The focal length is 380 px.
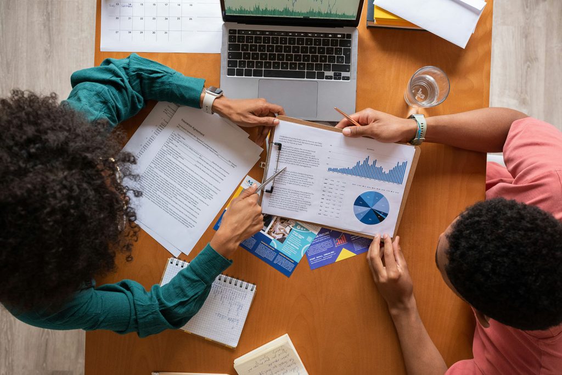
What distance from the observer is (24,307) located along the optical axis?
2.39ft

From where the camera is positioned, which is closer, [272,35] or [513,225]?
[513,225]

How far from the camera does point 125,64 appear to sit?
0.96m

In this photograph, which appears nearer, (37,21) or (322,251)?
(322,251)

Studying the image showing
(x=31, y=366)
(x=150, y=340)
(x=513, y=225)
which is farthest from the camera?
(x=31, y=366)

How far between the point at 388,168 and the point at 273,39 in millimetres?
461

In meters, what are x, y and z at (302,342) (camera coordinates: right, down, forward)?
(0.06, 0.41, 1.00)

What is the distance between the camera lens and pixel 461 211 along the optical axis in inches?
40.0

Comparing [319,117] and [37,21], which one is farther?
[37,21]

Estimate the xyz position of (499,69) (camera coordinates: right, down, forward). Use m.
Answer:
(0.92, -0.50, 1.60)

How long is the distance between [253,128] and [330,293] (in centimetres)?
49

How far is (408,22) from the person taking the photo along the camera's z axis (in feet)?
3.30

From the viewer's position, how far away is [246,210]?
0.95 meters

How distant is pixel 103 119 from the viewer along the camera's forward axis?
814 mm

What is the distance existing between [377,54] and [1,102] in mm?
879

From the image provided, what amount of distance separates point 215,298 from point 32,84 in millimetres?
1285

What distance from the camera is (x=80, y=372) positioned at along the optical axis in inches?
60.9

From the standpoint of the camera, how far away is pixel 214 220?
1008 mm

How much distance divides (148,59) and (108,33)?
0.13 metres

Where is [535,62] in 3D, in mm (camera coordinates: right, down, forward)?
(1081, -528, 1602)

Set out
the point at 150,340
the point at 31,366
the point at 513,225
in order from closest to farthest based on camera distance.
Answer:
1. the point at 513,225
2. the point at 150,340
3. the point at 31,366

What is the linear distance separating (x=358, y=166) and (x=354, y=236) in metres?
0.19

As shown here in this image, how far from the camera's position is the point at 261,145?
101 cm
